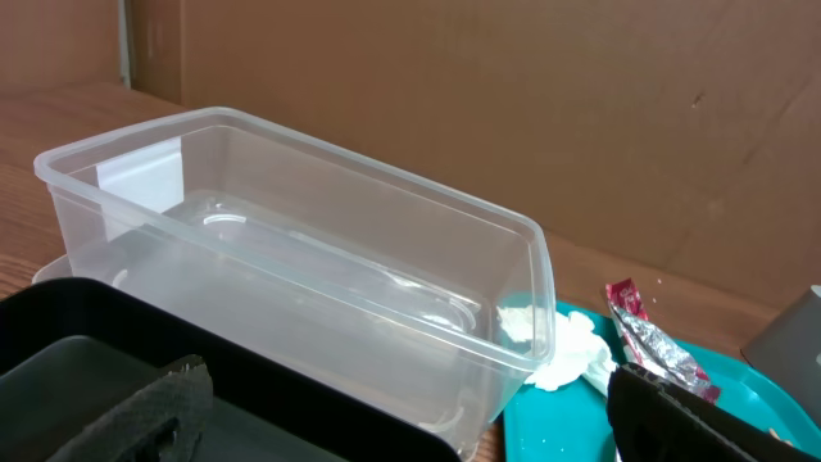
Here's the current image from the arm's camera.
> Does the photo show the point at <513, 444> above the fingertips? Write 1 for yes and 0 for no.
0.
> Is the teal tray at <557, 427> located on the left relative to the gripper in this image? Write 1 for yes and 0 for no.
0
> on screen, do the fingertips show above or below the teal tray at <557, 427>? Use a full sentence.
In the picture, the fingertips are above the teal tray at <557, 427>.
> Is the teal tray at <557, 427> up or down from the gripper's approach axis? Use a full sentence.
In the tool frame, the vertical direction toward the teal tray at <557, 427> is down.
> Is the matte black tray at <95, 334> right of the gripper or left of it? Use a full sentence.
The matte black tray at <95, 334> lies to the gripper's left.
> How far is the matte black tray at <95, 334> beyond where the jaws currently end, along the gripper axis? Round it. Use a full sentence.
Ignoring sideways offset, the matte black tray at <95, 334> is ahead of the fingertips along the gripper's axis by 13 cm.
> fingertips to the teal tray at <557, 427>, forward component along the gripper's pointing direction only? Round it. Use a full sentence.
The approach depth from the fingertips to the teal tray at <557, 427> is about 14 cm.
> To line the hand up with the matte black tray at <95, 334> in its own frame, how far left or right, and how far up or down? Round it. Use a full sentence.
In the gripper frame, pointing the fingers straight at the matte black tray at <95, 334> calls for a shift of 20 cm left and 10 cm down.
